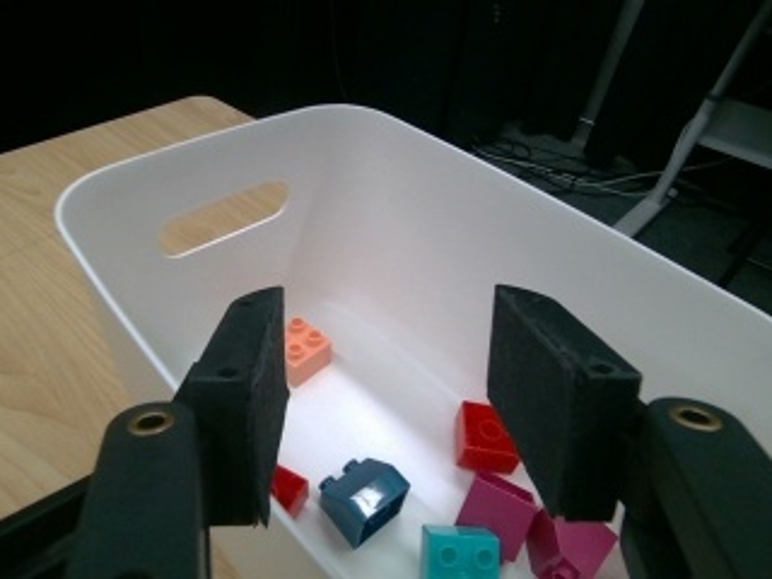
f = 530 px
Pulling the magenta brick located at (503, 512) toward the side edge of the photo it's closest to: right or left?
Right
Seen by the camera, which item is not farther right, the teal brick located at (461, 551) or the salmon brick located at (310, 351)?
The salmon brick
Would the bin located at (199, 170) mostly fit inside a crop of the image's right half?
No
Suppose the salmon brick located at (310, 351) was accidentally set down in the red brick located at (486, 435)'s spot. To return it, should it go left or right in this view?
Left
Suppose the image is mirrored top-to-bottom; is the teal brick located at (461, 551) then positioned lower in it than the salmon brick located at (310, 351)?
No
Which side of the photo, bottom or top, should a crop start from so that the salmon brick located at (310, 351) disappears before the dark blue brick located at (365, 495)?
Top
